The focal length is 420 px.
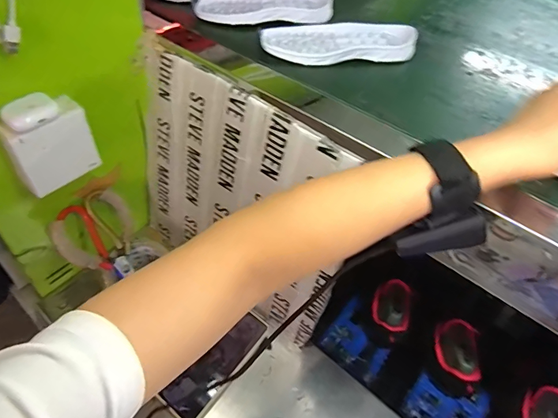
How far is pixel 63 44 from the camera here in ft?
1.455

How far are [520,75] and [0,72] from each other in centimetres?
59.6

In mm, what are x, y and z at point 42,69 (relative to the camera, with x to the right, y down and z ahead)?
(-268, -158, 444)

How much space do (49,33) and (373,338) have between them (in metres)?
0.613

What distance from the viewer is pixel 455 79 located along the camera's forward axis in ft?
1.674

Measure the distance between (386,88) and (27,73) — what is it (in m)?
0.404

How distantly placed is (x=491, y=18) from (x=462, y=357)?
19.27 inches

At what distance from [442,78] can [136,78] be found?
15.42 inches

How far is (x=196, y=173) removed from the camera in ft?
1.907

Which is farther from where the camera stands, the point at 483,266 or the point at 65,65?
the point at 483,266

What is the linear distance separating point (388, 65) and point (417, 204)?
0.918 feet

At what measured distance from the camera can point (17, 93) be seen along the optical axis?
0.437 metres

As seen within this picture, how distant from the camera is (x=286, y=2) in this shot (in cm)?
59.6

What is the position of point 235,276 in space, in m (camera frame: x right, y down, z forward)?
(-0.029, 0.042, 0.269)

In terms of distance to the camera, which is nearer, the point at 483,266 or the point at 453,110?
the point at 453,110

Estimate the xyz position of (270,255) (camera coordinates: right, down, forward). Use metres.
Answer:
(-0.007, 0.030, 0.276)

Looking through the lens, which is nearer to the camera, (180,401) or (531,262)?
(180,401)

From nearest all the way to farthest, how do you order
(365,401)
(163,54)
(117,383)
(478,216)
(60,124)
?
(117,383) < (478,216) < (60,124) < (163,54) < (365,401)

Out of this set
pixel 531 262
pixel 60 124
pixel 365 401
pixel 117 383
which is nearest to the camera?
pixel 117 383

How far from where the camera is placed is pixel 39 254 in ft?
1.905

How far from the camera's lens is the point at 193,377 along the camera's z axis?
1.904 ft

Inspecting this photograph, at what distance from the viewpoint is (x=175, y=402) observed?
55.3 centimetres

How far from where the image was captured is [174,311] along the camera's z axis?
0.253 meters
